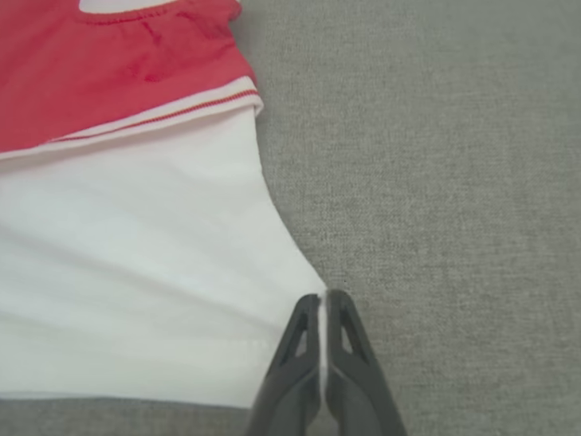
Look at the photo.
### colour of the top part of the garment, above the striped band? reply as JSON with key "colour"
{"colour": "red"}

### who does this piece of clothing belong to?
I can't tell who owns it from the photo.

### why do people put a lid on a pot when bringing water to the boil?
The lid traps heat and steam, so the water boils faster.

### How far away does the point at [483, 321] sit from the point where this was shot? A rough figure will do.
11 cm

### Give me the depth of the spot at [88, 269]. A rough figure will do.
13 cm

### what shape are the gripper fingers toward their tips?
Tapered, narrowing to the tips

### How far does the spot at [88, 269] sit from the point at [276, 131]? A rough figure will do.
8 cm

